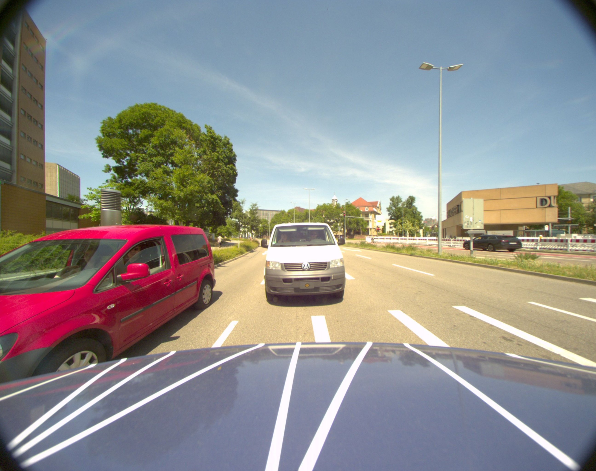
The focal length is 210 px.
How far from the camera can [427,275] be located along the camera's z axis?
318 inches

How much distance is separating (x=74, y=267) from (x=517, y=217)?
39.4 meters

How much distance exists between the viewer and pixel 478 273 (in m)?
8.24

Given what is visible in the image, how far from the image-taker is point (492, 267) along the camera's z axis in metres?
8.93

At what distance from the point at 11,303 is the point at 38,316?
708mm

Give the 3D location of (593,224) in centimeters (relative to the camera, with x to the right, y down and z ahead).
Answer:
(2867, -127, 2038)

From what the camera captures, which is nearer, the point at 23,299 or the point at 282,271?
the point at 23,299

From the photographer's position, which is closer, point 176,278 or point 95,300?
point 95,300

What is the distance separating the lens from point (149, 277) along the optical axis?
10.0 feet

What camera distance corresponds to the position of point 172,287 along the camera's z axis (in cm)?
341

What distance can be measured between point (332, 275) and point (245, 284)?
13.5 ft

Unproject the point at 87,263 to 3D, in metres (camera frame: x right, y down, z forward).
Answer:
(-3.27, 0.40, 3.23)

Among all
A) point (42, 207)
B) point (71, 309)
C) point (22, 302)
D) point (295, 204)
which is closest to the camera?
point (71, 309)

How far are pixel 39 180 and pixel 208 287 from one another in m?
55.7

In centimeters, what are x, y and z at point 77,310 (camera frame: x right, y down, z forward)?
(-216, 70, 203)

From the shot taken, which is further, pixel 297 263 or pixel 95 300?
pixel 297 263

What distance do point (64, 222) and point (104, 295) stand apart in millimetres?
27438

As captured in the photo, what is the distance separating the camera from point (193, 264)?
14.0ft

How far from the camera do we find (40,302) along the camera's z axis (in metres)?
2.15

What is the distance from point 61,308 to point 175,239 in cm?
201

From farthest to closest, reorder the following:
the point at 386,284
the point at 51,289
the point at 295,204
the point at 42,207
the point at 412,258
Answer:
the point at 295,204, the point at 42,207, the point at 412,258, the point at 386,284, the point at 51,289

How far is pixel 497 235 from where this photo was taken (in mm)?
28358

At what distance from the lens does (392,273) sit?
8884mm
